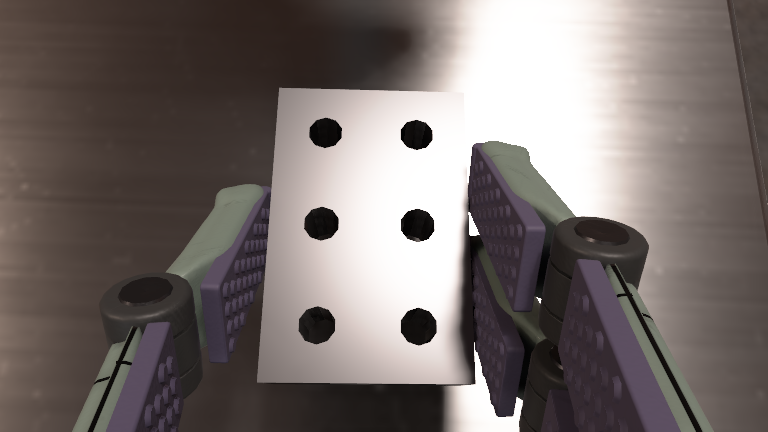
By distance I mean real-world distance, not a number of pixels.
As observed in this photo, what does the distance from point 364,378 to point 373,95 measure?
0.241ft

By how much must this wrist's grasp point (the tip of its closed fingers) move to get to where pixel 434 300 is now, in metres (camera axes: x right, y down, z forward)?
(0.016, 0.012, 0.002)

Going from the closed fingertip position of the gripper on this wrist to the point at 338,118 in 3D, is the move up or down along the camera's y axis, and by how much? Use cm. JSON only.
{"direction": "up", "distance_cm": 3.4}

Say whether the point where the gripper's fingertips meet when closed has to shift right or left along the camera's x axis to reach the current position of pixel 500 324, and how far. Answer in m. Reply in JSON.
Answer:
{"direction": "right", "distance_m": 0.027}

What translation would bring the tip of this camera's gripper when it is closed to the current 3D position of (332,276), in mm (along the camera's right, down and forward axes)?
(-9, 6, 3)

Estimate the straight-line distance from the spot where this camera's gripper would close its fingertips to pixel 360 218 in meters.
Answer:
0.011

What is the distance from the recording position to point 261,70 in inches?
8.68

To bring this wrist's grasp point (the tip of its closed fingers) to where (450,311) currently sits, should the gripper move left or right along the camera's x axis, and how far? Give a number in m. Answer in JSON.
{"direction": "right", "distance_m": 0.019}

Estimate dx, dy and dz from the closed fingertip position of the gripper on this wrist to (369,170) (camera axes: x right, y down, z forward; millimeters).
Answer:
(0, -20, 12)

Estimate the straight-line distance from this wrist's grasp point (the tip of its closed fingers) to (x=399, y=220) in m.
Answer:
0.013

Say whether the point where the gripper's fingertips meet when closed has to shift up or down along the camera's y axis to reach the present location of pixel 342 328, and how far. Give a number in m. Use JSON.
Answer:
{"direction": "down", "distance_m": 0.018}

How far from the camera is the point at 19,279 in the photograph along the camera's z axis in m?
0.196

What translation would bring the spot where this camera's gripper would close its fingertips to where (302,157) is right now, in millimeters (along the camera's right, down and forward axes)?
(-18, -24, 12)

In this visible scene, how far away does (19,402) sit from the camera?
18.4cm

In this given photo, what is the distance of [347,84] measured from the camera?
0.715ft

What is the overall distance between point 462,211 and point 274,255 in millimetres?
48

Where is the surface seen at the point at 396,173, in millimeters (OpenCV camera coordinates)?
(3, -11, 142)

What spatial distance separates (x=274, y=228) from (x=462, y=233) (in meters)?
0.047

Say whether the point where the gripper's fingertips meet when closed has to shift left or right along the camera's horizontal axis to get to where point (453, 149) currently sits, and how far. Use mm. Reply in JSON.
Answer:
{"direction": "right", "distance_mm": 22}

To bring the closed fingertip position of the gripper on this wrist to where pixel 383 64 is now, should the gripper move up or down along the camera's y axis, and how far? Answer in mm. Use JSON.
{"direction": "up", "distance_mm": 69}
